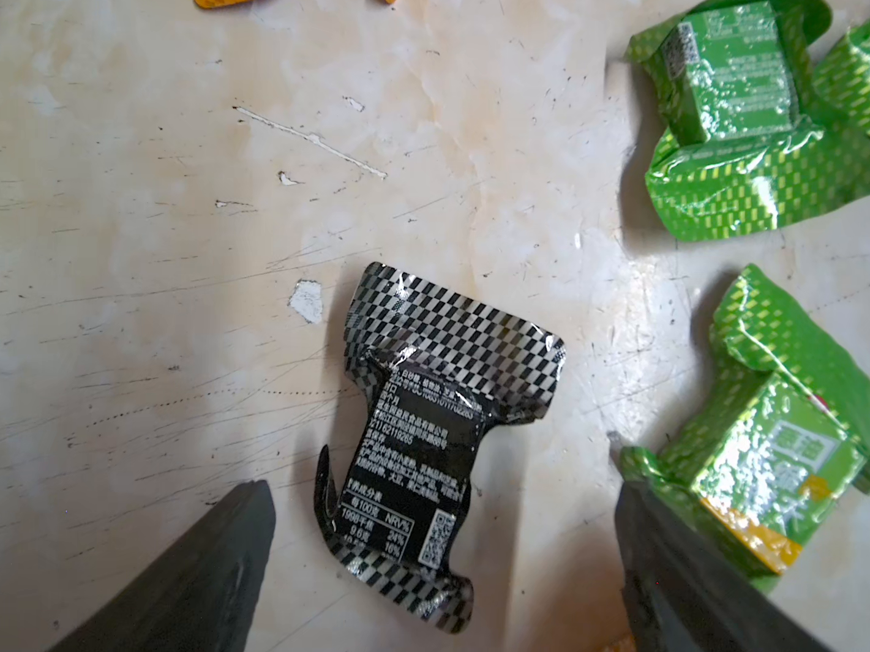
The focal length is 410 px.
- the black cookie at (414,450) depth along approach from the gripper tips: 0.02 m
